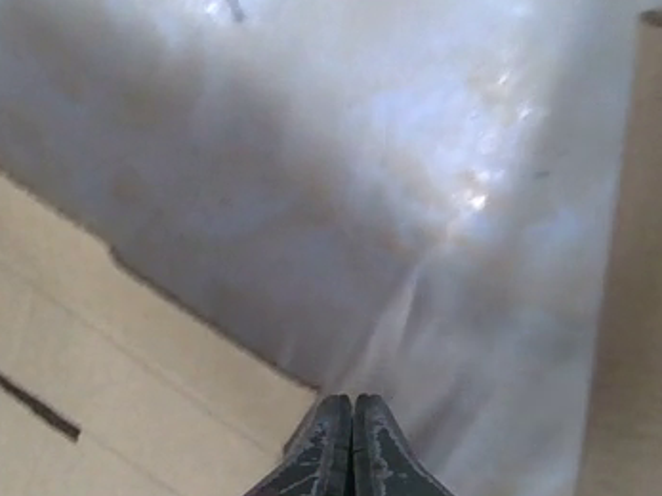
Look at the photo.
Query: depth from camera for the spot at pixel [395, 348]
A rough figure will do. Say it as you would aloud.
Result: One hundred seventy-one millimetres.
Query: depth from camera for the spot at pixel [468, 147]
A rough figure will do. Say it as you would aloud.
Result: One hundred fifty-two millimetres.
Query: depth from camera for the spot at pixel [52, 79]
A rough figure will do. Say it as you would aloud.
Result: One hundred eighty-two millimetres.
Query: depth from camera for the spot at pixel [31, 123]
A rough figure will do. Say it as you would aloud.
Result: One hundred eighty-seven millimetres.
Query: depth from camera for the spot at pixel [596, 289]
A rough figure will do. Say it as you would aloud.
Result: One hundred fifty-one millimetres.
